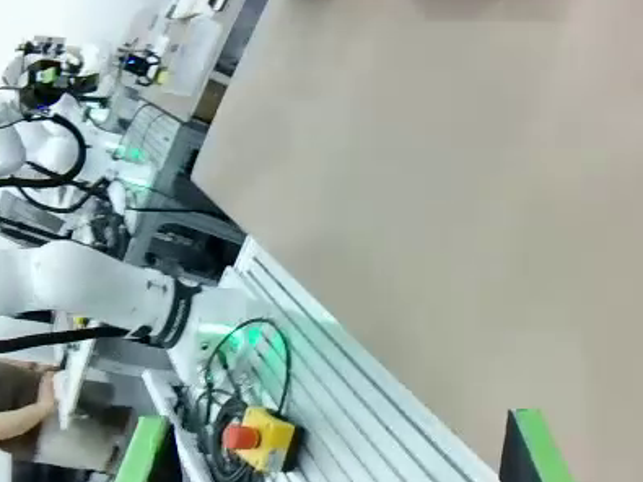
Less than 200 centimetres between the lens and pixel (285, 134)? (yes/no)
Yes
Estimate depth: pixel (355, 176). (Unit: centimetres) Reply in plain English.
Measured from the camera, pixel (355, 176) is 64.5 centimetres away.
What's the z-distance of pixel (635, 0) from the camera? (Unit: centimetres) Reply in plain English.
In this image, the depth of pixel (635, 0) is roughly 38.6 centimetres.
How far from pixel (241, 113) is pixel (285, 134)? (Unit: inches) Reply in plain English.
Pixel (241, 113) lies at a distance from pixel (285, 134) of about 8.4 inches.
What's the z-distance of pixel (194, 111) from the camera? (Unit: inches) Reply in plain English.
Seen from the camera, pixel (194, 111) lies at a depth of 77.4 inches.
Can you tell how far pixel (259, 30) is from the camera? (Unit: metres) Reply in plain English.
The estimated depth of pixel (259, 30) from the camera is 1.094 metres.
